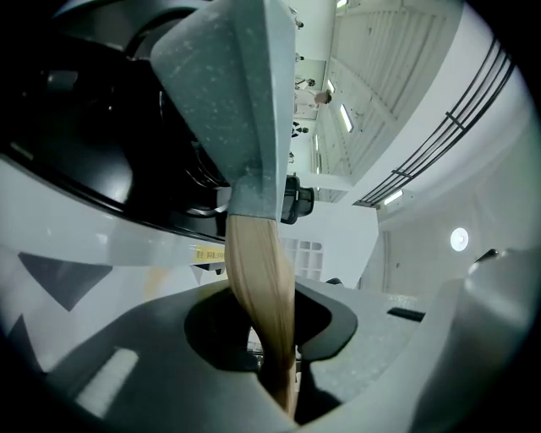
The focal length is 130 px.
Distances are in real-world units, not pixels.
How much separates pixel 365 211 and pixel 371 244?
96.5 cm

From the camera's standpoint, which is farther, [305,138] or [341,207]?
[305,138]

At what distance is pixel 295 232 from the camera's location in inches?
120.93

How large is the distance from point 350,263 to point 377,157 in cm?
250.5

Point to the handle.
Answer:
(256, 291)

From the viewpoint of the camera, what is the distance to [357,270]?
9.152 ft

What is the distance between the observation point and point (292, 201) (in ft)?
3.801

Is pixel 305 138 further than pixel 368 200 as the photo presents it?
Yes

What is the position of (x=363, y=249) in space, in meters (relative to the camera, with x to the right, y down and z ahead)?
(2.531, 0.927, 2.927)

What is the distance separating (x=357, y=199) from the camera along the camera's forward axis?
2.974 m

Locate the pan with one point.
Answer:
[226, 85]

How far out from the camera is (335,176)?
2.651 metres

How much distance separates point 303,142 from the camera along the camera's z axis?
488.5cm

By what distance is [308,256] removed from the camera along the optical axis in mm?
2868

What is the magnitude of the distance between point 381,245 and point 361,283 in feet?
5.365

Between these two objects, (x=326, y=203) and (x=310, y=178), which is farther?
(x=326, y=203)

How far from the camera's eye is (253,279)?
0.071 m

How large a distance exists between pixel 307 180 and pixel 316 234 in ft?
4.407

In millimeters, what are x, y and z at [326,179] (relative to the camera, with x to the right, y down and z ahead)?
(1260, -779, 2644)
